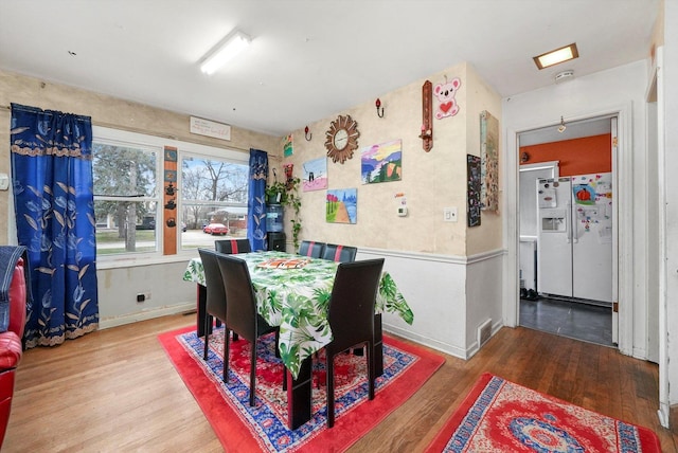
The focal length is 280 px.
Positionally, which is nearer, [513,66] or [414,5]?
[414,5]

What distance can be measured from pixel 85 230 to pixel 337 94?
2946 millimetres

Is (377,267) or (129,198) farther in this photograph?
(129,198)

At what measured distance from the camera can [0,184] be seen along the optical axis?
2482mm

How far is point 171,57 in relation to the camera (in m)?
2.32

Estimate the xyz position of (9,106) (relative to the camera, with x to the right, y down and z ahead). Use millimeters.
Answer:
(-2950, -1075, 2506)

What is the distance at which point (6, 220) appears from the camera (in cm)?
253

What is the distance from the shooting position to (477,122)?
2.54 metres

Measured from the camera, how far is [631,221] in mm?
2391

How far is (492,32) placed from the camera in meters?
1.99

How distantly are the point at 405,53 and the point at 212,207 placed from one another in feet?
10.2

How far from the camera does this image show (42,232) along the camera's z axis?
8.52 ft

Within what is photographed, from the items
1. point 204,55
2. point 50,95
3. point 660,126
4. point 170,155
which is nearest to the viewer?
point 660,126

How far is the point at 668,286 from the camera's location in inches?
60.9

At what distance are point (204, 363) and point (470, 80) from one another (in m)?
3.23

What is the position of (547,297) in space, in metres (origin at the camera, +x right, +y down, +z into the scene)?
(3.10, 1.07, 4.18)

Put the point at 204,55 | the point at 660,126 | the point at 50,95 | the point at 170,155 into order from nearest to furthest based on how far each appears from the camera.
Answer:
1. the point at 660,126
2. the point at 204,55
3. the point at 50,95
4. the point at 170,155

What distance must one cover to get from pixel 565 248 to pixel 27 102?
6.43 m

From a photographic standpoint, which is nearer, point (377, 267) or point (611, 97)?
point (377, 267)

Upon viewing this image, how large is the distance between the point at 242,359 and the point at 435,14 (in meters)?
2.88

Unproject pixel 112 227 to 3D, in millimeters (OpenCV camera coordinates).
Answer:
(-2561, 6, 3174)

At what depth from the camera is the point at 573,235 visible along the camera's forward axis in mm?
3900

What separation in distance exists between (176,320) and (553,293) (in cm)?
508
